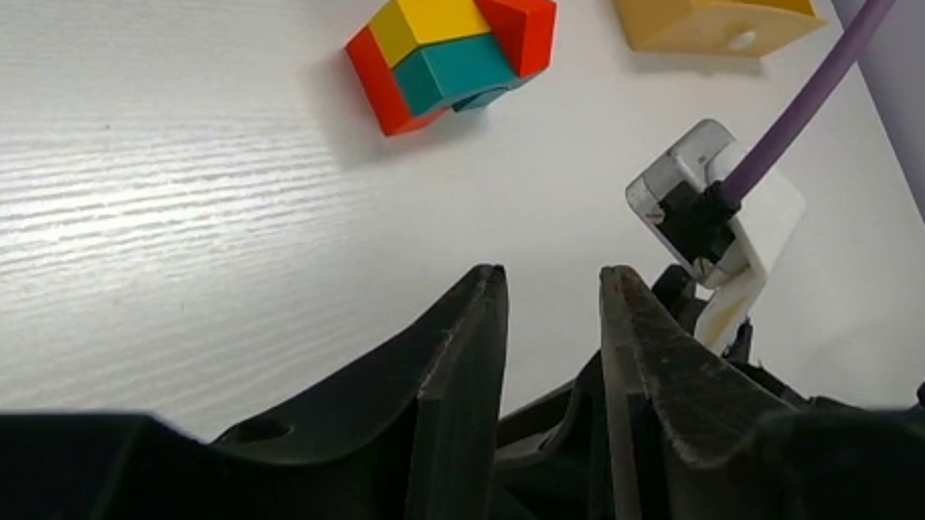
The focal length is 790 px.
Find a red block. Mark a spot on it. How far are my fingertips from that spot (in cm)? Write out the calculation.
Where the fingertips would meet: pixel (549, 277), depth ≈ 14.9 cm
Red block: pixel (523, 19), depth ≈ 38.0 cm
Forward = object depth - fingertip depth = 38.0 - 14.9 = 23.1 cm
Right of the fingertips ≈ -2.1 cm
Down from the fingertips ≈ -9.9 cm
Total distance = √(forward² + right² + down²) = √(23.1² + (-2.1)² + (-9.9)²) = 25.2 cm
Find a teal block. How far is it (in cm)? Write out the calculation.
Pixel: (446, 73)
Edge pixels: (446, 44), (464, 100)
Apparent span = √((464 - 446)² + (100 - 44)²) = 59 px
Actual span ≈ 2.8 cm
Distance = focal length · actual span / apparent span = 790 · 2.8 / 59 = 37.5 cm
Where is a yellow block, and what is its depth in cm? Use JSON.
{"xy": [415, 19], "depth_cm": 35.1}
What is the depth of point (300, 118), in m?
0.34
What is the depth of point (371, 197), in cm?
35.3
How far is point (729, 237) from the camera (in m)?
0.22
